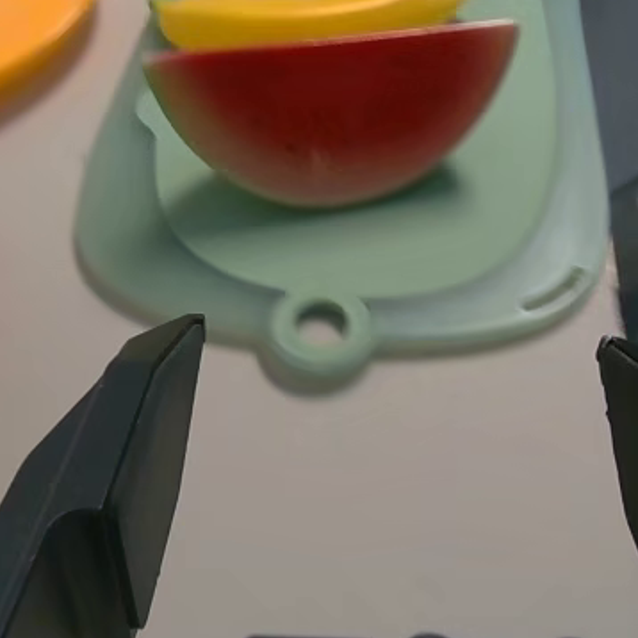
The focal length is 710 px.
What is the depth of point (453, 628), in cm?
19.0
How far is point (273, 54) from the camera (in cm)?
22.1
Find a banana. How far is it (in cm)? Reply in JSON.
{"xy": [209, 18], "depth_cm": 30.5}
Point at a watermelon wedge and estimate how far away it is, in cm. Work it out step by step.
Pixel: (328, 123)
Opposite edges: (180, 136), (485, 105)
Span in the image = sqrt((485 - 180)^2 + (136 - 105)^2) = 307 px
Actual span: about 10.8 cm
Distance from the camera = focal length * actual span / span in the image = 710 * 10.8 / 307 = 25.0 cm
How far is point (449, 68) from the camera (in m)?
0.236
